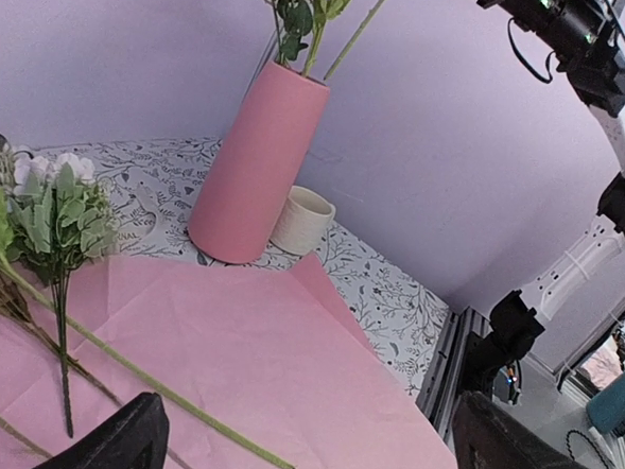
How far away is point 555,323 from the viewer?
66.7 centimetres

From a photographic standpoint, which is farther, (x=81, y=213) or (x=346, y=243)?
(x=346, y=243)

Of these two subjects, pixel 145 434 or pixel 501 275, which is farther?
pixel 501 275

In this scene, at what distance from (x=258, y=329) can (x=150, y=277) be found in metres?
0.145

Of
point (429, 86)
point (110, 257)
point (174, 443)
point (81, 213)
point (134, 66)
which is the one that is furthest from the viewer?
point (429, 86)

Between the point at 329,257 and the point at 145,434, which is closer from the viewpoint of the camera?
the point at 145,434

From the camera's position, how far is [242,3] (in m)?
0.668

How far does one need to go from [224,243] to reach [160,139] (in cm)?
41.1

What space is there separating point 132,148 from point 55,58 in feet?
0.828

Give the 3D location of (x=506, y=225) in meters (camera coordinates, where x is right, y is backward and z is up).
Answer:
(0.408, -0.686, 0.019)

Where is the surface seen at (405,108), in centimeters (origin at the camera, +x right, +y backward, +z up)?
(20.4, -74.0, 27.4)

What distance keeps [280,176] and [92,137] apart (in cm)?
41.3

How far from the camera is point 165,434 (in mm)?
93

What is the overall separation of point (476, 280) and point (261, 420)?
59.5 centimetres

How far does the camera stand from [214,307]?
1.378 ft

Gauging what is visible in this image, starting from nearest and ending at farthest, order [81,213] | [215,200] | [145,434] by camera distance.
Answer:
[145,434], [81,213], [215,200]

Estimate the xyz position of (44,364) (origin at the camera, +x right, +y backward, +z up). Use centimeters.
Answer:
(-24.0, -24.8, -11.7)

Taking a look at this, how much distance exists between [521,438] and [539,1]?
1.215 ft

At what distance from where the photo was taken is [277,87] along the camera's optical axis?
397 mm

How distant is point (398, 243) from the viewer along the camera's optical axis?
81.3 centimetres

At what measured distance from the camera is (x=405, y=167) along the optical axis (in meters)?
0.770

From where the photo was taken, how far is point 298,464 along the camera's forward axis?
29.6 centimetres

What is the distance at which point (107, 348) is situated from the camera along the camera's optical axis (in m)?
0.288
